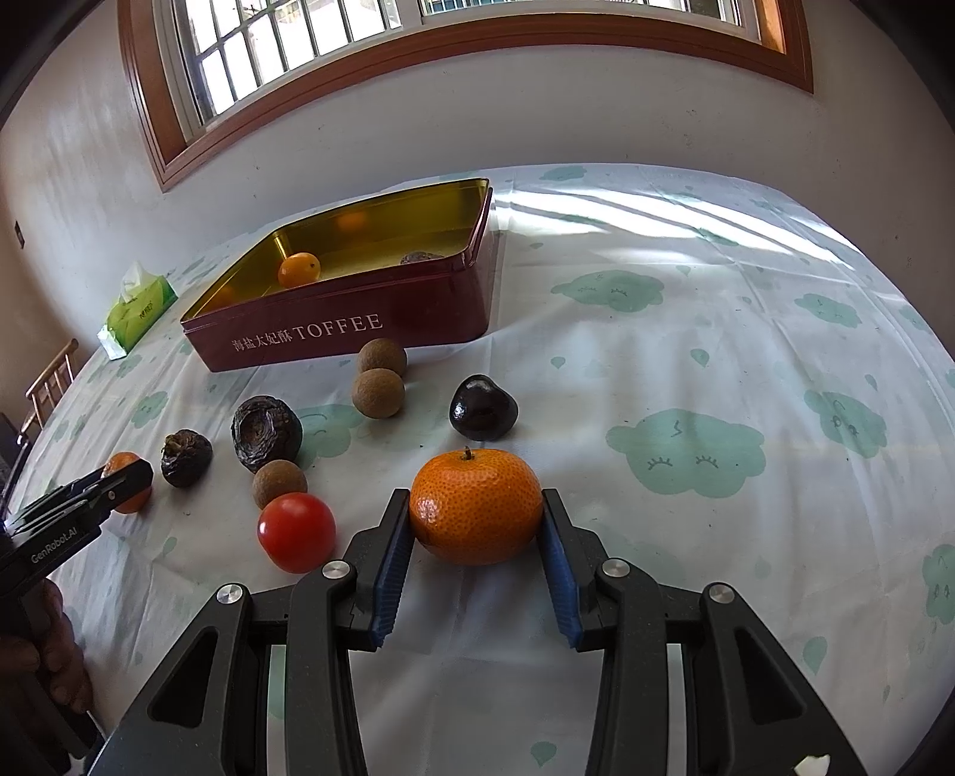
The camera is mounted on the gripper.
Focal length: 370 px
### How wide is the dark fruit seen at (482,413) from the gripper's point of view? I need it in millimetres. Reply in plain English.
The dark fruit seen at (482,413): about 26 mm.

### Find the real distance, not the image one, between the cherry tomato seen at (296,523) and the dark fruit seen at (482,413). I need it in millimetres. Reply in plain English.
Close to 82 mm.

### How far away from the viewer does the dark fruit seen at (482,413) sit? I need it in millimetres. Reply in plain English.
Roughly 143 mm from the viewpoint.

